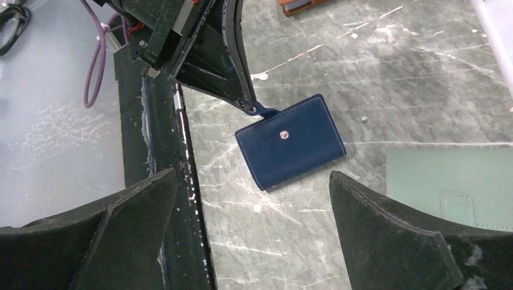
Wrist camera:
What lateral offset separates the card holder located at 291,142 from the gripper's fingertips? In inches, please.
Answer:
Looks like 1.5 inches to the right.
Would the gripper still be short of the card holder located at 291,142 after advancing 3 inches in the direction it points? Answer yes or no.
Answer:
yes
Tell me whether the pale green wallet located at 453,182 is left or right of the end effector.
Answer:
From what I can see, right.
